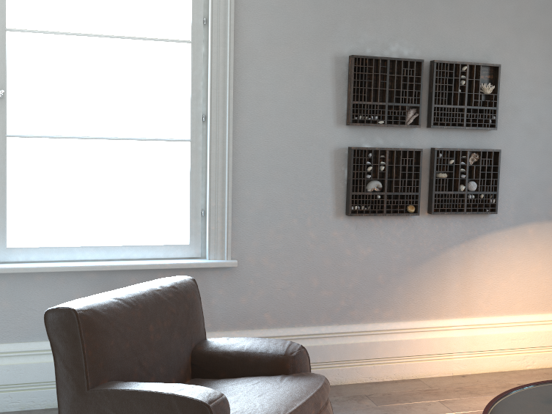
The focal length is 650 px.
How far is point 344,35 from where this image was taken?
152 inches

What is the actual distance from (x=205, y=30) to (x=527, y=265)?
2566mm

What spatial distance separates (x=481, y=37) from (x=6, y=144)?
2.91 metres

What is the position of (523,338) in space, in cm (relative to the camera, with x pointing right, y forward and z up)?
(163, 427, -86)

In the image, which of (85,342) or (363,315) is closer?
(85,342)

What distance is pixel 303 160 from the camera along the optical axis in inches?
152

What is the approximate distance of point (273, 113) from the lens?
3787 mm

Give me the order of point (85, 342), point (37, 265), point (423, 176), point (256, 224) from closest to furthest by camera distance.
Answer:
point (85, 342), point (37, 265), point (256, 224), point (423, 176)

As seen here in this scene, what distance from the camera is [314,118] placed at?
3.85 m

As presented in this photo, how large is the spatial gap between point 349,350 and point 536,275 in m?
1.40

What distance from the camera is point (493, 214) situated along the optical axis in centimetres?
420

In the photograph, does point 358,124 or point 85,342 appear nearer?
point 85,342

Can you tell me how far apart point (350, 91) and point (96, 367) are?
7.21ft

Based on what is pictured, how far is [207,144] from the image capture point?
12.2 ft

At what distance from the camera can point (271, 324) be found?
3872 mm

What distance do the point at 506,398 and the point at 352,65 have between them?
7.01 ft

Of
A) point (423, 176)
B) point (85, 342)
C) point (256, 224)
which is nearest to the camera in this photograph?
point (85, 342)

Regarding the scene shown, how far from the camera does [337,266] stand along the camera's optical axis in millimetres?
3950

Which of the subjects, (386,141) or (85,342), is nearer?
(85,342)

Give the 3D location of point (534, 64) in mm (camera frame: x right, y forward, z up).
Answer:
(1695, 4201, 931)

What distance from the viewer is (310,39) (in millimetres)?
3811

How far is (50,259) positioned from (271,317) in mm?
1288

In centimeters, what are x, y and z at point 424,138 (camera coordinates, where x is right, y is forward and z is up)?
(93, 404, 43)
